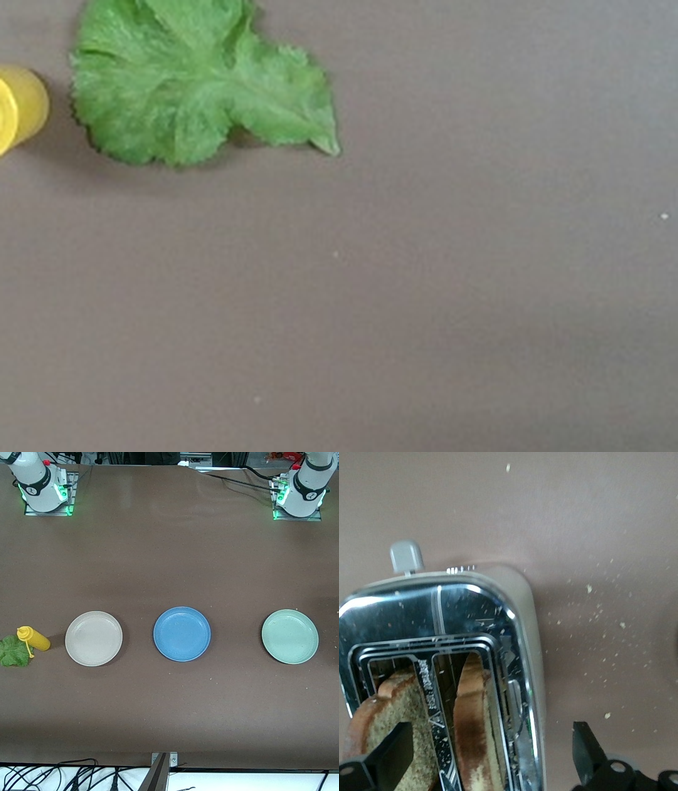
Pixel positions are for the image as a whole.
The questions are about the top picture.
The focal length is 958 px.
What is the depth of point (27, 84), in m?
0.522
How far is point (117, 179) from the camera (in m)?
0.589
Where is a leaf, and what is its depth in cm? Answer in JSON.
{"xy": [188, 73], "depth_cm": 56.9}
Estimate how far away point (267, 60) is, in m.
0.572
